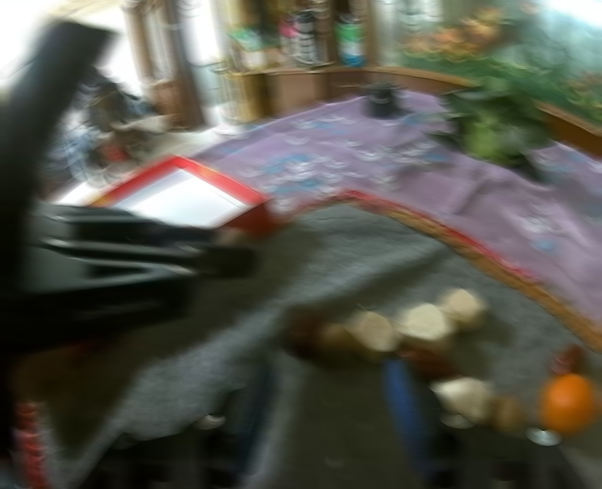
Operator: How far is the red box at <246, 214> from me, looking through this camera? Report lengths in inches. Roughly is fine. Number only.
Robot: 9
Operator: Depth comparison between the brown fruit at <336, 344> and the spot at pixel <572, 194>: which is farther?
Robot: spot at pixel <572, 194>
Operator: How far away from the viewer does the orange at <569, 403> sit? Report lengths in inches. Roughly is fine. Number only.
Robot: 3
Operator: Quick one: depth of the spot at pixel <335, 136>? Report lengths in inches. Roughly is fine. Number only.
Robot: 17
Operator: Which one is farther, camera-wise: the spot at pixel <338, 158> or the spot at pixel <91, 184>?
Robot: spot at pixel <91, 184>
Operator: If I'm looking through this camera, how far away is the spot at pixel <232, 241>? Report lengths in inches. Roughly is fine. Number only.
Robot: 7
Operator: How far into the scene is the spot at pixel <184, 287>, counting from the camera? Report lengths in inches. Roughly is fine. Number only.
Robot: 4
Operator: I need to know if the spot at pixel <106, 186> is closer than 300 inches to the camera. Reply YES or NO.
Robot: YES
